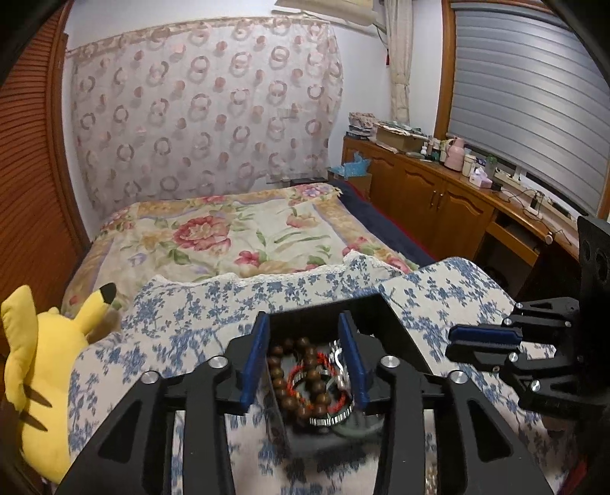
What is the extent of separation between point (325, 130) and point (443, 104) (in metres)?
1.068

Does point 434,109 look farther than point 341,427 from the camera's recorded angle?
Yes

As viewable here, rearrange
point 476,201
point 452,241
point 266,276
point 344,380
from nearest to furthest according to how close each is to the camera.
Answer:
point 344,380 → point 266,276 → point 476,201 → point 452,241

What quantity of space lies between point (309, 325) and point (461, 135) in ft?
6.391

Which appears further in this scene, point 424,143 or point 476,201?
point 424,143

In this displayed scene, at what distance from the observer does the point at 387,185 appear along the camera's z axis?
1.670m

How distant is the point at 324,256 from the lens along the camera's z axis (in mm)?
841

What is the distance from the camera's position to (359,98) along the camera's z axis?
1792mm

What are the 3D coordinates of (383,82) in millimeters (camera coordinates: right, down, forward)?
(753, -1707, 1695)

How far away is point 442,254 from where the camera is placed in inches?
53.03

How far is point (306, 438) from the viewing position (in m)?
0.160

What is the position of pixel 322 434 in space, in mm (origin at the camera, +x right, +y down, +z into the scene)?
(15, 153, 163)

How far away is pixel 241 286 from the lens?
663 millimetres

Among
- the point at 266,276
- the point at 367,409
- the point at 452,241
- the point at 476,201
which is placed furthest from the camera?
the point at 452,241

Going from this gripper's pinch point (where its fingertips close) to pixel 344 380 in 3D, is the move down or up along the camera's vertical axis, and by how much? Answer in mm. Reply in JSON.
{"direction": "down", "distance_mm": 75}

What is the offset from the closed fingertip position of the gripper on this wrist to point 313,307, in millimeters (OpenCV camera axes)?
(8, 10, 84)

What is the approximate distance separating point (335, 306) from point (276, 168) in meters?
1.924

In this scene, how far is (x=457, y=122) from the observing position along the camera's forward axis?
4.357 ft

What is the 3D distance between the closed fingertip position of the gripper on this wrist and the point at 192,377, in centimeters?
7.5

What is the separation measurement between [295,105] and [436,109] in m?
1.177

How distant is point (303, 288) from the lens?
0.670 metres

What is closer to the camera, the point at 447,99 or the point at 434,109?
the point at 447,99

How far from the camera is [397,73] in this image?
4.774 ft

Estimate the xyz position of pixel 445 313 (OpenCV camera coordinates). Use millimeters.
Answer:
(197, 77, 282)

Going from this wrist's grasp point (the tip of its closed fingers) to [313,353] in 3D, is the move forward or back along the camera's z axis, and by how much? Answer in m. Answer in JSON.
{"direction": "forward", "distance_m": 0.087}

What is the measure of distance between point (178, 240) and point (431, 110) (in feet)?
6.681

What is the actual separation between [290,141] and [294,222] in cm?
115.2
